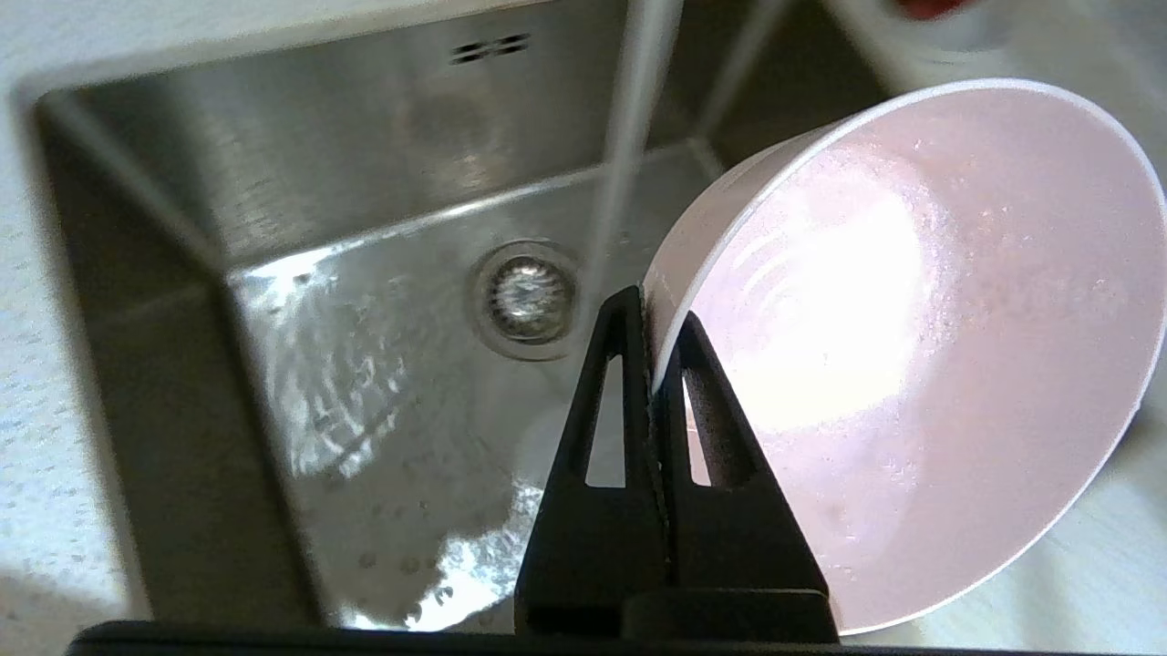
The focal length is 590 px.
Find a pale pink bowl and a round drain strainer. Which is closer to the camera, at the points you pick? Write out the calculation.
Pale pink bowl: at (913, 265), depth ≈ 17.1 cm
Round drain strainer: at (524, 281), depth ≈ 54.5 cm
Compare the depths: 17.1 < 54.5
Closer: pale pink bowl
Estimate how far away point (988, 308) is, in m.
0.165
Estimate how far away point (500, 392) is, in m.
0.514
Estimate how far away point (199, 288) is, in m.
0.430
